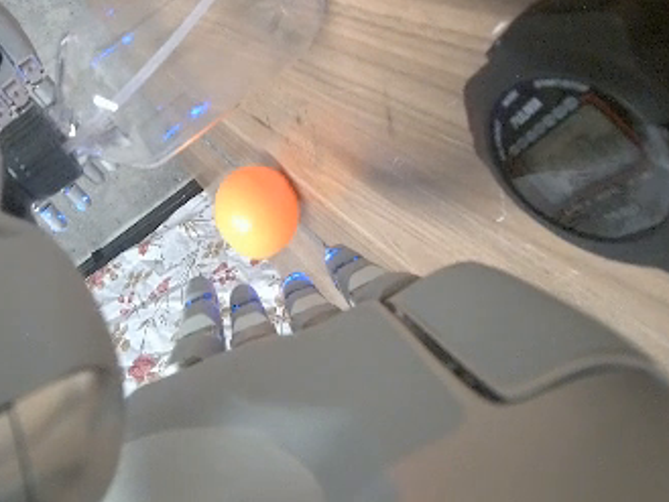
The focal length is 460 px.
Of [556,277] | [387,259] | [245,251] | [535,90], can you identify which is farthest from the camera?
[245,251]

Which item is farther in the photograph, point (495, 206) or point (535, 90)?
point (495, 206)

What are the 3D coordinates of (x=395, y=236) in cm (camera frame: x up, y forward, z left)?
(0.8, 28.6, -3.3)

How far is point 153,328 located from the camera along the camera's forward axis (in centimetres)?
75.0

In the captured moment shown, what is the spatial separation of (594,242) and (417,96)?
0.081 m

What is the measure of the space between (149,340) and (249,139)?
46.5 cm

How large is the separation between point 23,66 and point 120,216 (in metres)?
0.683

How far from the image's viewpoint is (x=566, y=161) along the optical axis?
128mm

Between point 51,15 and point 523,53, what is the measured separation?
0.872m

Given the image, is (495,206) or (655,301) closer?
(655,301)

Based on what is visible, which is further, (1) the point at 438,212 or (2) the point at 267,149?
(2) the point at 267,149

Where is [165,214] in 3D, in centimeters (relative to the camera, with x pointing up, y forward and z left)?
(7.5, 95.6, 37.6)

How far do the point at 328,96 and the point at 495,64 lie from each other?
0.421 ft

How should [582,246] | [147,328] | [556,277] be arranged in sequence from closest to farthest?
[582,246]
[556,277]
[147,328]

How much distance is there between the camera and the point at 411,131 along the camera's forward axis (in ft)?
0.674

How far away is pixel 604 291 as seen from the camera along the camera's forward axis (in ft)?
0.586

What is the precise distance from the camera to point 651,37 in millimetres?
104

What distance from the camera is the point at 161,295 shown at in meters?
0.789

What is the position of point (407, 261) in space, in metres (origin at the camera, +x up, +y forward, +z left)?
(-0.005, 0.293, -0.041)

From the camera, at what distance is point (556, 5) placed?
0.112m

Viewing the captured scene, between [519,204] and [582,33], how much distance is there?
5.0 cm

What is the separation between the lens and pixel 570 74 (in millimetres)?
112

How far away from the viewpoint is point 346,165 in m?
0.280
